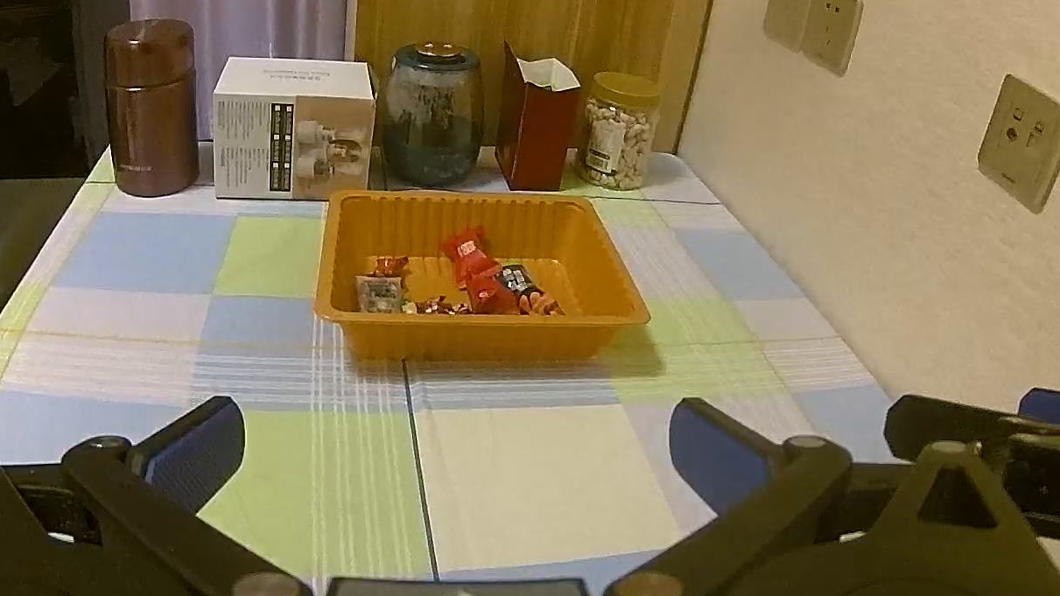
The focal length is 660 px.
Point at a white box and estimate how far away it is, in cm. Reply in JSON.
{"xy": [292, 126], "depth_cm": 71.2}
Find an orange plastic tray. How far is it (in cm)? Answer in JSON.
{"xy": [555, 237], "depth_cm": 69.7}
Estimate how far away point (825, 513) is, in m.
0.08
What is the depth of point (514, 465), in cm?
46.6
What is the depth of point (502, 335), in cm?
53.0
